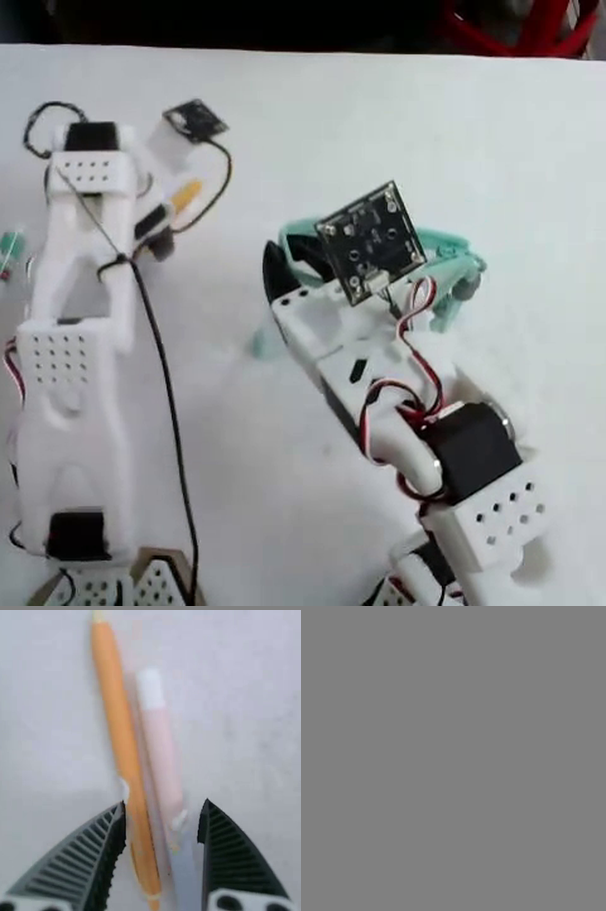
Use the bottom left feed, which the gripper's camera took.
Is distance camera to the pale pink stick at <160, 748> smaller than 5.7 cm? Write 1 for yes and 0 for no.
0
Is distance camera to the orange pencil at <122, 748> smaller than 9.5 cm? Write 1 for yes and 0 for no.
0
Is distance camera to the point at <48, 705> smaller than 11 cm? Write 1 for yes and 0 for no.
0
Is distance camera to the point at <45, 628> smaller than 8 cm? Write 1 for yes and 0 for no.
0
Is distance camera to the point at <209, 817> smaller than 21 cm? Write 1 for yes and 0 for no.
1
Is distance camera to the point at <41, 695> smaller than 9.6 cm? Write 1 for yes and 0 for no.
0
